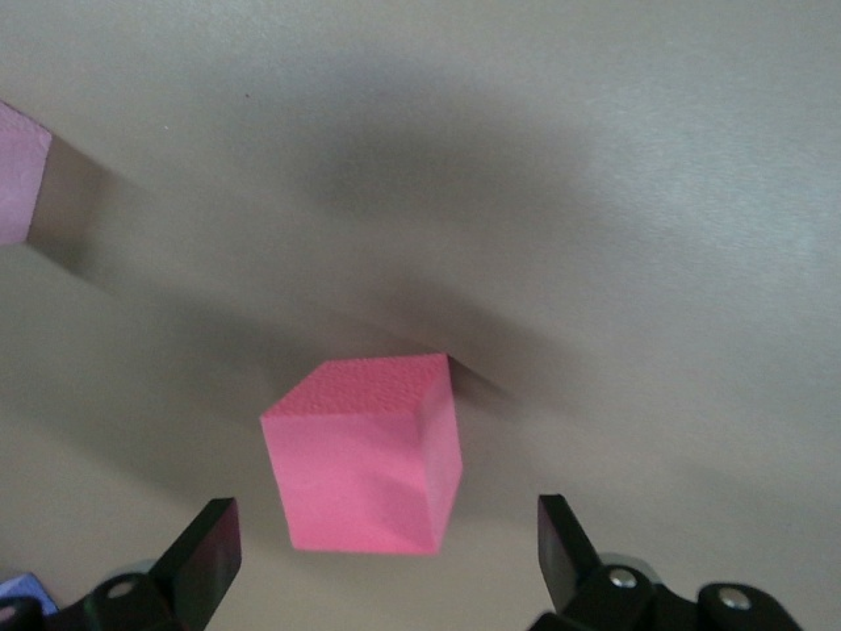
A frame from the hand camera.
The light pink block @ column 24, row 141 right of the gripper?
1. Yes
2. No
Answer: 2
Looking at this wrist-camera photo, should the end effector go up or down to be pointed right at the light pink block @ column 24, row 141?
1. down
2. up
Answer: 2
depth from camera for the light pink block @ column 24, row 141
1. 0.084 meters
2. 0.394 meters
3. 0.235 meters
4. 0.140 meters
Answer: 3
